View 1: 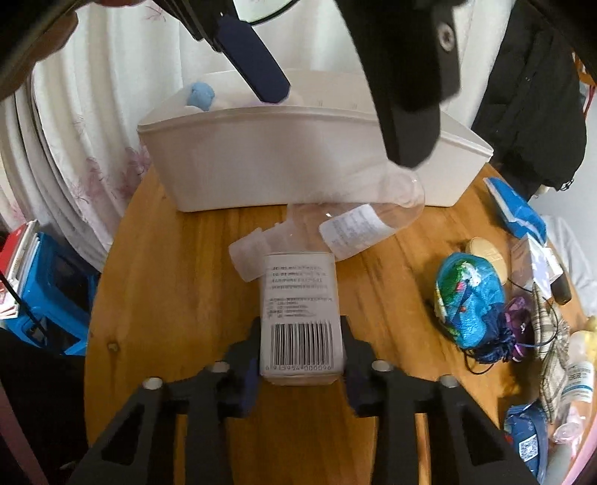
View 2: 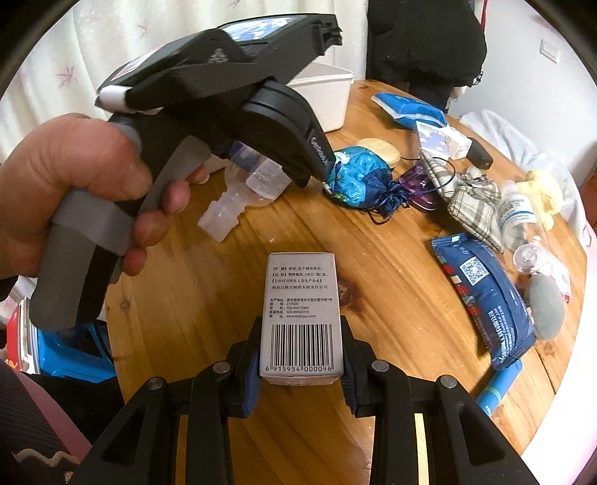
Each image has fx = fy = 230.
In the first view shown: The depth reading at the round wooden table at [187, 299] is 128 millimeters.
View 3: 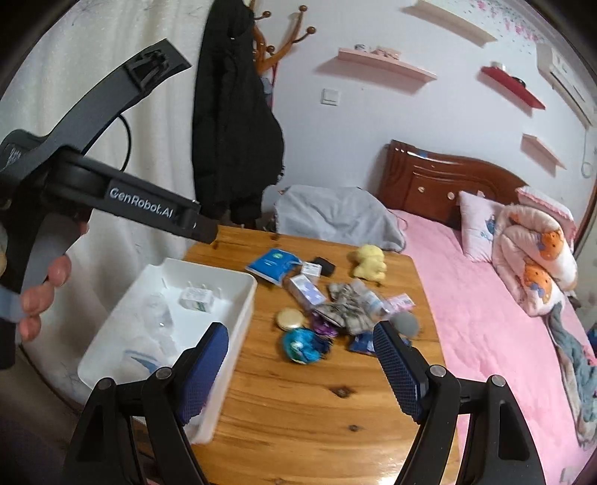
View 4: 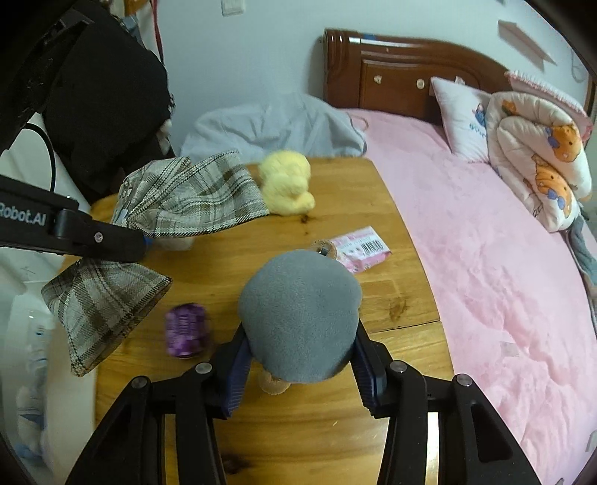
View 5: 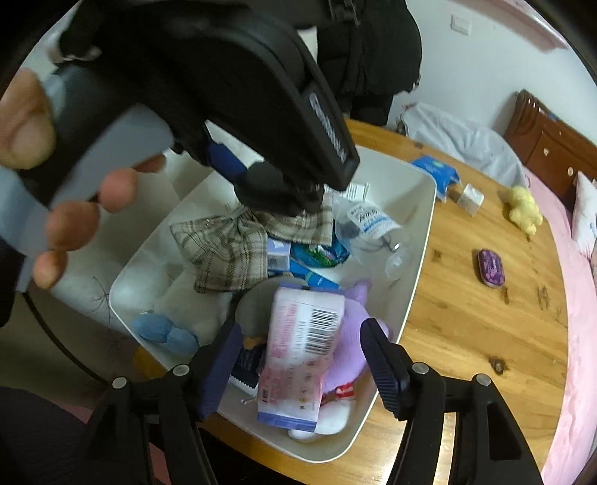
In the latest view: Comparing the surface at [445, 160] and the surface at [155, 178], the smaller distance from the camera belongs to the surface at [155, 178].
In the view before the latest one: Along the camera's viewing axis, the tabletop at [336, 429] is 159 millimeters out.
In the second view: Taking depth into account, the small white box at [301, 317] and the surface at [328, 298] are 15 millimeters apart.
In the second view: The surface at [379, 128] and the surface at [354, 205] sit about 192 millimeters from each other.
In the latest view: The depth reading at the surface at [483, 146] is 537 millimeters.
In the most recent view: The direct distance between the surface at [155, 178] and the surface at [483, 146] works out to 924 millimeters.
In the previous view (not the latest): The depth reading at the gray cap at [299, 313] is 98 millimeters.
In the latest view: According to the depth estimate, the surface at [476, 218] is 309 millimeters from the camera.
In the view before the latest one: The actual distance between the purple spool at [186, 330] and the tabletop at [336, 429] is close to 168 millimeters.
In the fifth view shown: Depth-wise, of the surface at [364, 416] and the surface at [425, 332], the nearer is the surface at [364, 416].
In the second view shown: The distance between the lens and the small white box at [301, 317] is 94 millimeters.
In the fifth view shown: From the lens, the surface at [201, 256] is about 194 millimeters away.
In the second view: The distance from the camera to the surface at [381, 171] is 180 millimeters.
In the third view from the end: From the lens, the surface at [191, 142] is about 543 millimeters away.
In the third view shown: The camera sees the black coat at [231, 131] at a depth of 590 millimeters.
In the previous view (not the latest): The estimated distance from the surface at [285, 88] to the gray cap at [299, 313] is 993 millimeters.
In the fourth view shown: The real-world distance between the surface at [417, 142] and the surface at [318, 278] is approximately 783 millimeters.
